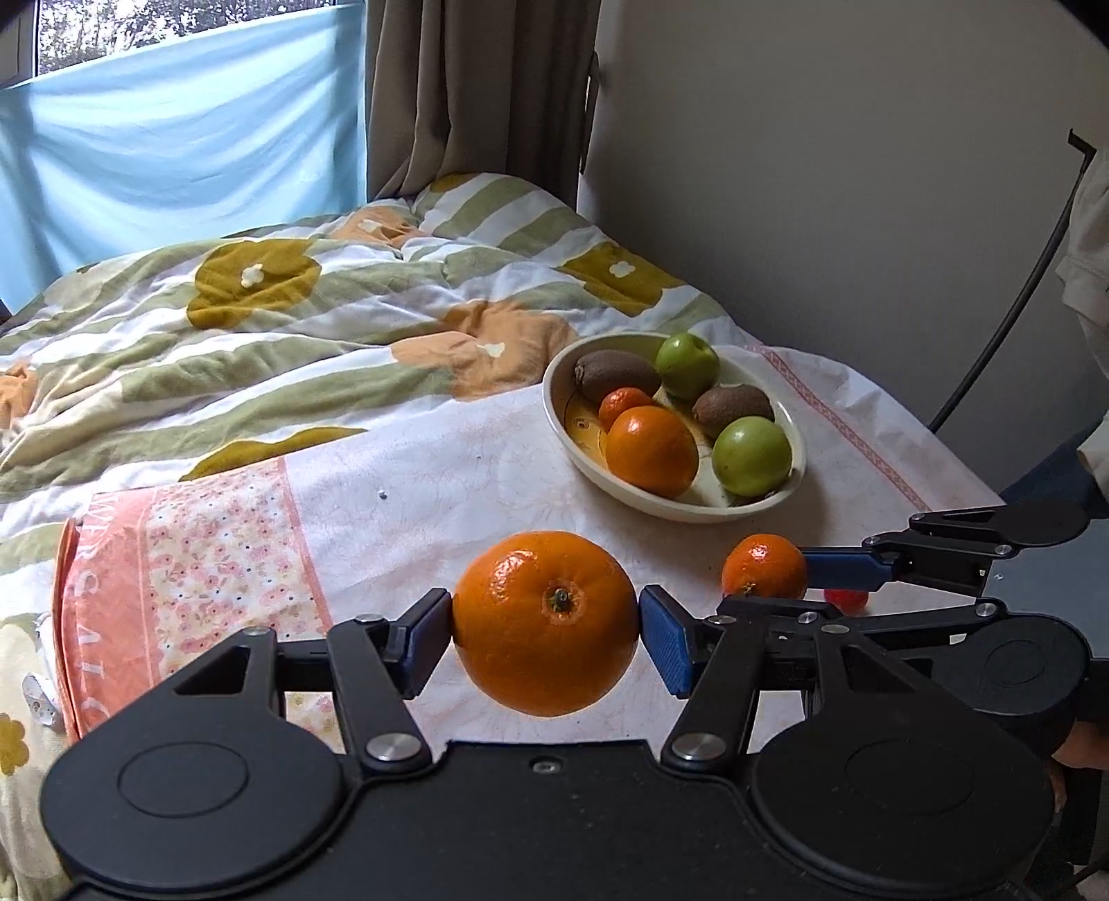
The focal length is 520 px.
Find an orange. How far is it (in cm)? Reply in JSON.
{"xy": [545, 622], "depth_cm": 13.6}
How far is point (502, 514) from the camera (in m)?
0.321
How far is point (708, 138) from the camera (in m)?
0.950
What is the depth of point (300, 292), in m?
0.740
